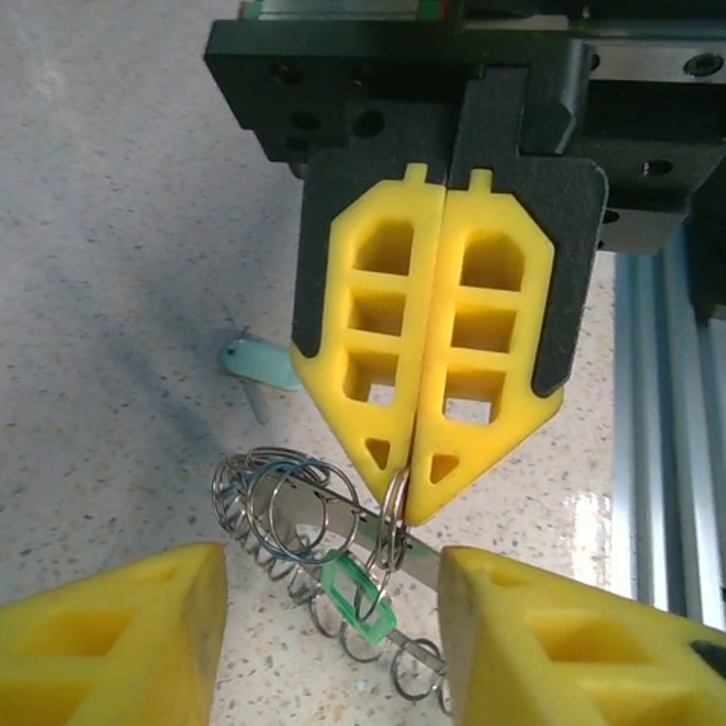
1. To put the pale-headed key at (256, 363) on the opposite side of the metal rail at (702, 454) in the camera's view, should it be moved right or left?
right
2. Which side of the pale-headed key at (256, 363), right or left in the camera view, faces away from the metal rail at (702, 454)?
left
